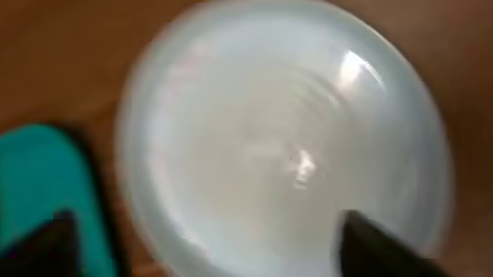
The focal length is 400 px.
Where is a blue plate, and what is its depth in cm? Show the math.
Location: (285, 142)
Edge pixels: (116, 148), (449, 148)
Span in the image = 449 - 116 = 333 px
Actual span ~ 21.0 cm
Depth = focal length * actual span / span in the image = 400 * 21.0 / 333 = 25.2 cm
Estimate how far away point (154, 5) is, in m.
0.278
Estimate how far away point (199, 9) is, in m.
0.264
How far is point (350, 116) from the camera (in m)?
0.226
